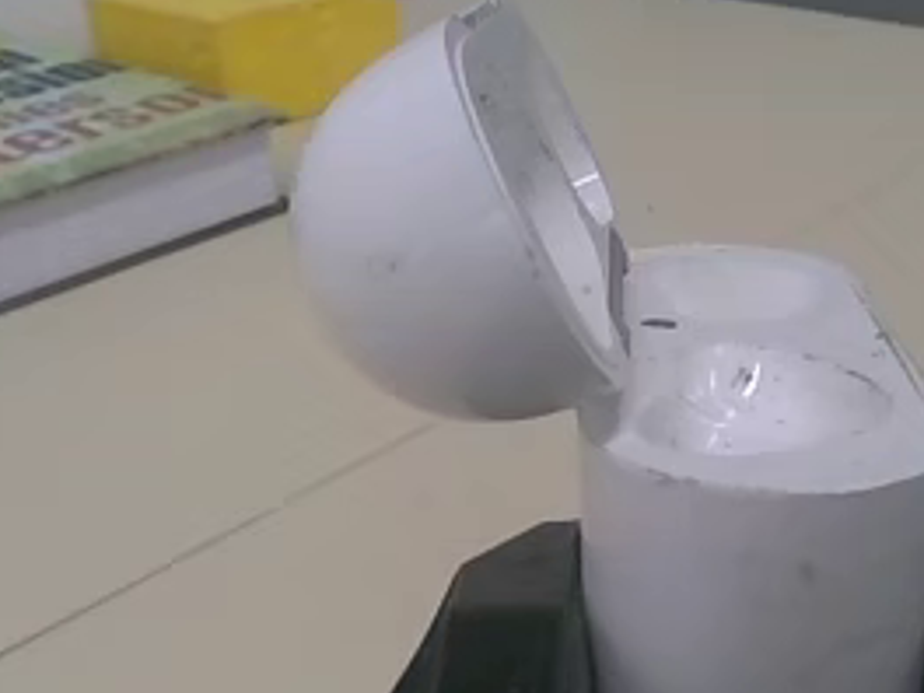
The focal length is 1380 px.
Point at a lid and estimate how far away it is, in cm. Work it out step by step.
Location: (453, 208)
Opposite edges: (381, 59), (532, 413)
Size in pixels = sqrt((532 - 381)^2 + (413 - 59)^2) = 385 px
Real size ≈ 2.0 cm
Depth = focal length * real size / size in pixels = 1380 * 2.0 / 385 = 7.2 cm
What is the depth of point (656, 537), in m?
0.071
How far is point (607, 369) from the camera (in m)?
0.071
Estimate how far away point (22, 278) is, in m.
0.431
